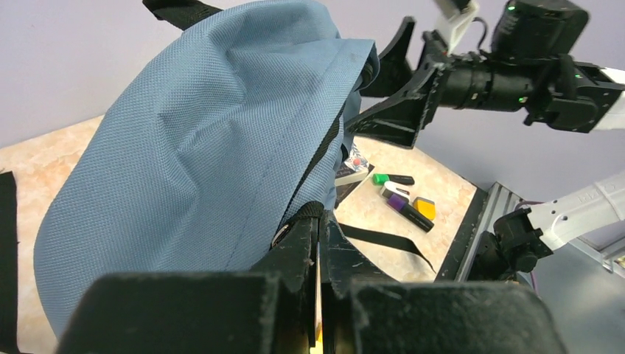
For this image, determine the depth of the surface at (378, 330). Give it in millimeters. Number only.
30
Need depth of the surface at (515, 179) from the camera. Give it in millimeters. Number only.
834
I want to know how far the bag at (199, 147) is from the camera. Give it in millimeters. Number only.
149
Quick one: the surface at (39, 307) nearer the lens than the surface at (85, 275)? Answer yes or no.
No
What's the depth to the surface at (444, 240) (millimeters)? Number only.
671
